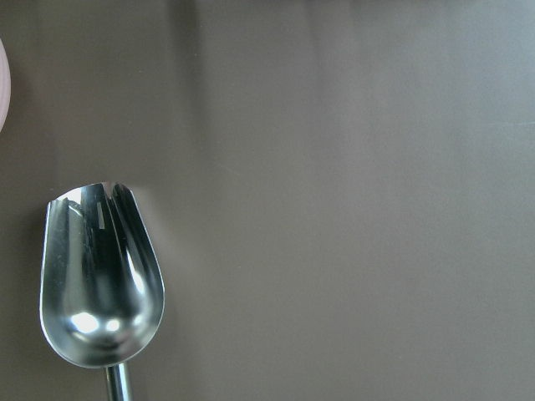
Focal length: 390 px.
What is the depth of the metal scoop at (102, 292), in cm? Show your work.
Actual size: about 14.5 cm
Opposite edges: (98, 368), (108, 183)
Size in the image = sqrt((108 - 98)^2 + (368 - 183)^2) = 185 px
Distance = focal length * actual size / size in the image = 390 * 14.5 / 185 = 30.6 cm
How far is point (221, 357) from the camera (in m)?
0.347
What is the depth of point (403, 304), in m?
0.359
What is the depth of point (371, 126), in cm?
35.3
